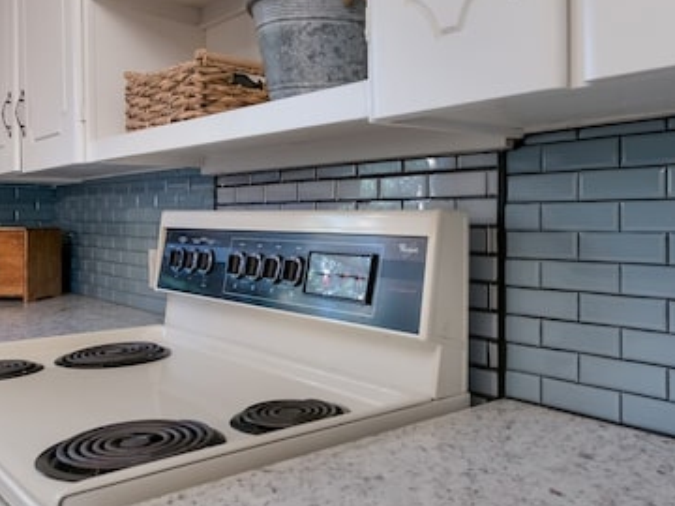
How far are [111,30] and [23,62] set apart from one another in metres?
0.53

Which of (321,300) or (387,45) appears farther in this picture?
(321,300)

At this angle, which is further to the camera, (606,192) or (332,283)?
(332,283)

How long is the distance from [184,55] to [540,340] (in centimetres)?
134

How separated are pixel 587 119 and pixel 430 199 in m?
0.38

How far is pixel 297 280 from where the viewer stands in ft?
4.27

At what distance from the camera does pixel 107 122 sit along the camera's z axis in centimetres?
182

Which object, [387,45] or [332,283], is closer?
[387,45]

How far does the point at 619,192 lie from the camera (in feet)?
3.14

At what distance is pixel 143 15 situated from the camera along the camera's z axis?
6.10 ft

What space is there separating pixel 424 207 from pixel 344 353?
0.31 meters

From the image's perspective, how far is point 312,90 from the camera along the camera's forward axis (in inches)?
45.1

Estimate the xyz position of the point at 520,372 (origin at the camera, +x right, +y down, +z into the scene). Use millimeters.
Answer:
(310, 202, 1130)

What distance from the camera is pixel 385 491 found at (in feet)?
2.48

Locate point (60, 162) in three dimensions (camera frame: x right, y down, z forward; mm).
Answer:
(-720, -243, 1908)

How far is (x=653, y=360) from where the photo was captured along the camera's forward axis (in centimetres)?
93

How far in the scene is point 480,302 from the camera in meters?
1.18

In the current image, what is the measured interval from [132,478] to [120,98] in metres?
1.26

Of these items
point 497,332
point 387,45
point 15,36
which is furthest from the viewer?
point 15,36

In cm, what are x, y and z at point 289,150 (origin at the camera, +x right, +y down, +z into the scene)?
(-10, -23, 157)

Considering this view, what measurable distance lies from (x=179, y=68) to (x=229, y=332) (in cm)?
57

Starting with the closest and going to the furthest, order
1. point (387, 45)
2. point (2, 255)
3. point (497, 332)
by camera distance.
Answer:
point (387, 45) → point (497, 332) → point (2, 255)

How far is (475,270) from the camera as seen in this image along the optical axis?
1.19m
